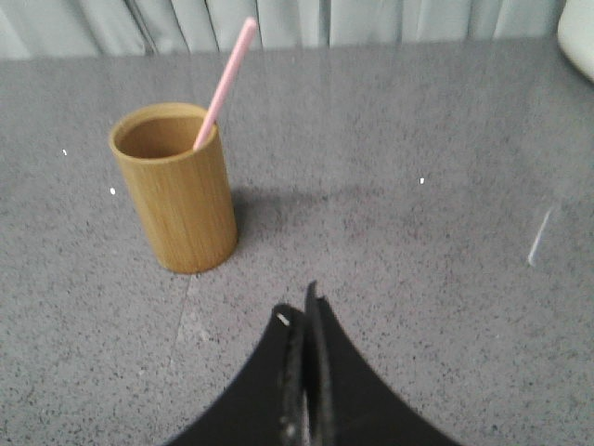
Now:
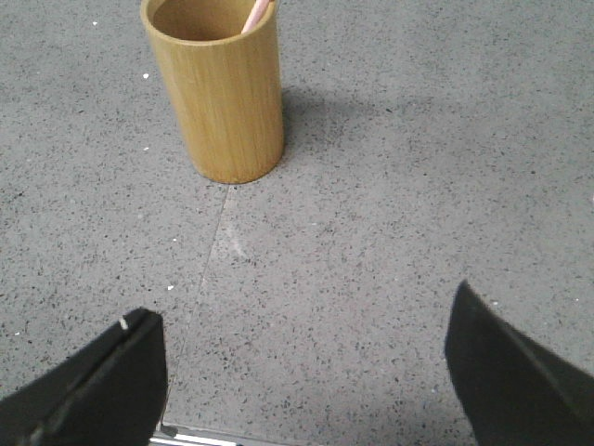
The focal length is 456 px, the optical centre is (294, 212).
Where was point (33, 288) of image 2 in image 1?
[11, 389]
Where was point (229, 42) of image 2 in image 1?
[183, 157]
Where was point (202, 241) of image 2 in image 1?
[169, 326]
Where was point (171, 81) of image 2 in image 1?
[135, 189]
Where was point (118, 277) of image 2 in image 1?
[92, 369]
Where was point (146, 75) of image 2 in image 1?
[112, 190]
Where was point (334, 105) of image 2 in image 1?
[278, 198]
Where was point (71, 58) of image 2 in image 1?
[44, 182]
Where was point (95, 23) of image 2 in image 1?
[65, 152]
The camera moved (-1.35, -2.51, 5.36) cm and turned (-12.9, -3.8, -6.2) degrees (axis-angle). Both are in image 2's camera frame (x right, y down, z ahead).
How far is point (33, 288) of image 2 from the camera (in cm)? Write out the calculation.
Same point in image 1: (11, 389)
Lens distortion: small
Without the rotation = (11, 389) rotated by (12.9, 3.8, 6.2) degrees = (54, 248)
Disparity in y = 248 - 288 = -40 px
Pixels from centre = 248 - 212 = 36 px
Depth = (focal length · move down - pixels from centre · move ahead) / disparity = (456 · (-2.51) - 36 · 5.36) / (-40) = (-1144.56 - 192.96) / (-40) = -1337.52 / (-40) = 33.4 cm
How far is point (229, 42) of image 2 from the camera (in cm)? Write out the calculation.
Same point in image 1: (183, 157)
Lens distortion: small
Without the rotation = (183, 157) rotated by (12.9, 3.8, 6.2) degrees = (222, 39)
Disparity in x = 222 - 229 = -7 px, too small to triangulate
Depth ≈ 26.1 cm
